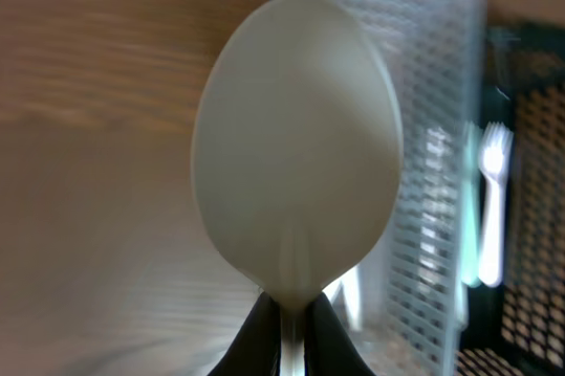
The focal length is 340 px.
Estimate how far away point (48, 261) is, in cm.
27.6
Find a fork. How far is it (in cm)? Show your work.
Location: (497, 139)
Edges: (485, 284), (498, 123)
Apparent span = sqrt((498 - 485)^2 + (284 - 123)^2) = 162 px
Physical span: about 16.6 cm
Distance = focal length * physical span / apparent span = 340 * 16.6 / 162 = 34.8 cm
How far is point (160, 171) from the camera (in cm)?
29.3
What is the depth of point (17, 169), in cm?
27.1
